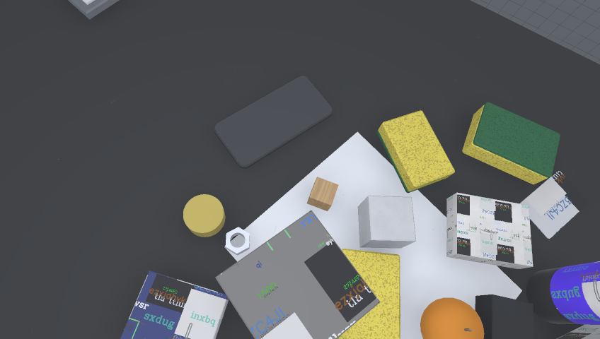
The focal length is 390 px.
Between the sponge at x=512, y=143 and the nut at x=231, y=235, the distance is 0.36 m.
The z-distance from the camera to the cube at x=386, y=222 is 0.41 m.
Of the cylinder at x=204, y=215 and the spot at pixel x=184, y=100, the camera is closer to the cylinder at x=204, y=215.
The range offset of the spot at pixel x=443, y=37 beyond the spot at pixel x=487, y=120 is 0.08 m.
